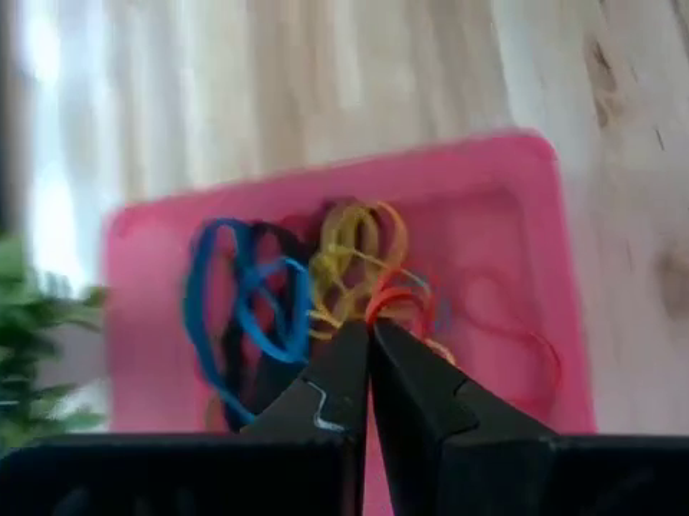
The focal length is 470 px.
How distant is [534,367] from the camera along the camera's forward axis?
0.261 m

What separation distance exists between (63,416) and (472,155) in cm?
27.2

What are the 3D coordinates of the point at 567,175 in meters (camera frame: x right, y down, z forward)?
(0.126, -0.047, 0.266)

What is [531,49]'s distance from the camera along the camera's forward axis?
27.8 centimetres

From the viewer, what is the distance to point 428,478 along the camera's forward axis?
6.5 centimetres

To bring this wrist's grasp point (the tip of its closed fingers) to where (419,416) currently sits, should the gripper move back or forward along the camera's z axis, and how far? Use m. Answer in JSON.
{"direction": "back", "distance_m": 0.042}

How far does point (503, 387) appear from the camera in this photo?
26.5 centimetres

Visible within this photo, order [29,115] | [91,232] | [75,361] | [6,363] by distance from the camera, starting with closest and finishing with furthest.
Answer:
[6,363], [75,361], [91,232], [29,115]

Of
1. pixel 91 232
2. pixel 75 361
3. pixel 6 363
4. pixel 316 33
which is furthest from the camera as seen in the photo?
pixel 91 232

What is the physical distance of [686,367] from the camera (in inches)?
9.45

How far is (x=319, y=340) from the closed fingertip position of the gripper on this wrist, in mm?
172

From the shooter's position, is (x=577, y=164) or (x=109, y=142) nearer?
(x=577, y=164)

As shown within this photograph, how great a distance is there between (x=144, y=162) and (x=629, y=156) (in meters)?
0.328

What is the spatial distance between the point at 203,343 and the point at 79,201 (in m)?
0.174

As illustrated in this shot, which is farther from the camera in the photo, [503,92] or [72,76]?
[72,76]

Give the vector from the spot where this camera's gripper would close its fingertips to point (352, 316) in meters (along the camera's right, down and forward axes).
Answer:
(-0.003, 0.014, 0.166)

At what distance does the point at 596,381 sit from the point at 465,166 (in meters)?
0.136

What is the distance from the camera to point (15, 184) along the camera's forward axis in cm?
39.7

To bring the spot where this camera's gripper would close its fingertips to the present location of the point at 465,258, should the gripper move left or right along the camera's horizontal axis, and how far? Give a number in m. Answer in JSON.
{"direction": "right", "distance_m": 0.064}

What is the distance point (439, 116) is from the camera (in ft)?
0.953

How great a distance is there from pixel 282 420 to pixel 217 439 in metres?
0.026

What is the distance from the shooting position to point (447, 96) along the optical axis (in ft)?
0.953

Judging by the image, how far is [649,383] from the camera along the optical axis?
0.802 feet

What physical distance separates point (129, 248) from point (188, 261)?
40mm

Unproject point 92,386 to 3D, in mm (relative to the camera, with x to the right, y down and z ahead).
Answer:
(-156, 79, 281)

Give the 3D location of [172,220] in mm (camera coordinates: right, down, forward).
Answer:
(-111, -25, 297)

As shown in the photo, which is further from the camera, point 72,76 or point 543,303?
point 72,76
